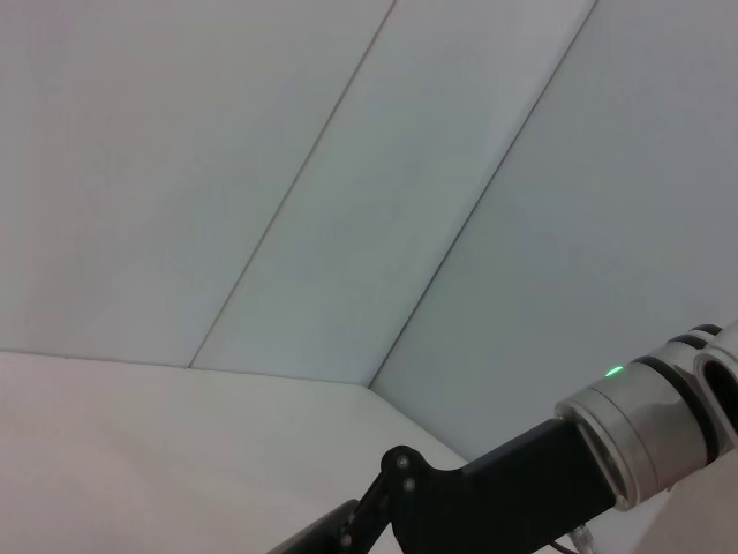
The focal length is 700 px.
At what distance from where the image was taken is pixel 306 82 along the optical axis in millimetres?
586

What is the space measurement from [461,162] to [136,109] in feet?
1.595

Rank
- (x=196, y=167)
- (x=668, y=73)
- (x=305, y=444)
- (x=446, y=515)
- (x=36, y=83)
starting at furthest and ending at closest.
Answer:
(x=668, y=73)
(x=305, y=444)
(x=196, y=167)
(x=36, y=83)
(x=446, y=515)

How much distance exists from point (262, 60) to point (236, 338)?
281mm

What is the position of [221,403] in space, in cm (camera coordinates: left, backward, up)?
(12.6, -63.6, -11.1)

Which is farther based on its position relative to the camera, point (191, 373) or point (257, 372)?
point (257, 372)

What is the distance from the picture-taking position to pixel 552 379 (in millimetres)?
897

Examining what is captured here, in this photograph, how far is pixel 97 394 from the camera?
51.7 cm

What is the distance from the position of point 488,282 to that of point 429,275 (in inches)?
3.23

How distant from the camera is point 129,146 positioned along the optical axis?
485mm

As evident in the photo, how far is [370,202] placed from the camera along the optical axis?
0.759 metres

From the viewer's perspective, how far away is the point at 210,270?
0.615 metres

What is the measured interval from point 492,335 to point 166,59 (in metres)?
0.598

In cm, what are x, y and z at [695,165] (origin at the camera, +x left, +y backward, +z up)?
(-39.9, -84.6, 13.8)

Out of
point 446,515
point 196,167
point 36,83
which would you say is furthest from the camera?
point 196,167

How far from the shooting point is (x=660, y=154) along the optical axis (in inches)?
34.08

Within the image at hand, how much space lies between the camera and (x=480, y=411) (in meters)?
0.931

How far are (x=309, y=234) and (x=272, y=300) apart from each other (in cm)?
7.7

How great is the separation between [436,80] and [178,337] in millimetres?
371

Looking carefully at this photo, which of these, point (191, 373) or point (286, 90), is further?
point (191, 373)

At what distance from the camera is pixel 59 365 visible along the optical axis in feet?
1.723

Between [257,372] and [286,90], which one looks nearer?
[286,90]

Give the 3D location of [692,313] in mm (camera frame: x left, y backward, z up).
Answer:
(-391, -838, -38)
